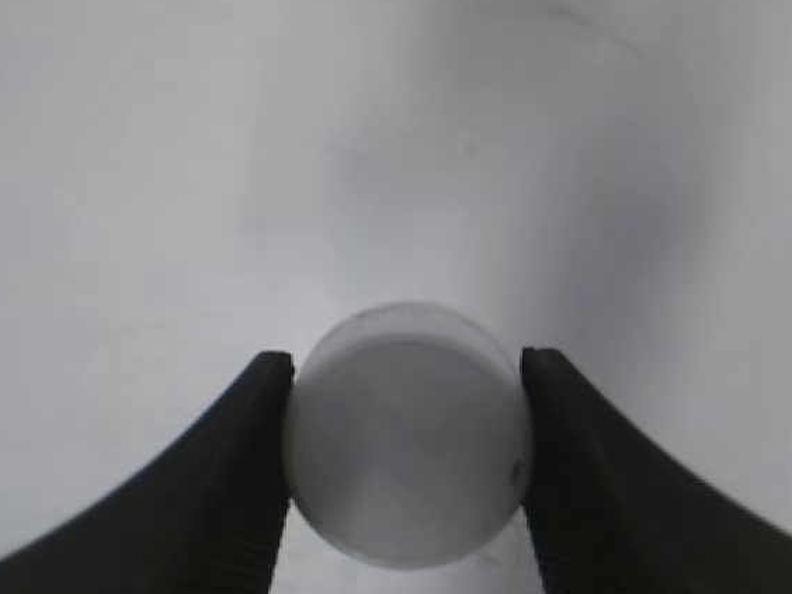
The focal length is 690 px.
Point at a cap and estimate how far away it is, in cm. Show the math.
Pixel: (407, 436)
Edges: (284, 436), (531, 436)
Apparent size = 531 - 284 = 247 px
True size ~ 3.8 cm
Depth = focal length * true size / apparent size = 690 * 3.8 / 247 = 10.6 cm
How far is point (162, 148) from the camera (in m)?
0.22
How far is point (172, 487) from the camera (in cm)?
7.8
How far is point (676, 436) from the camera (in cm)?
22.9
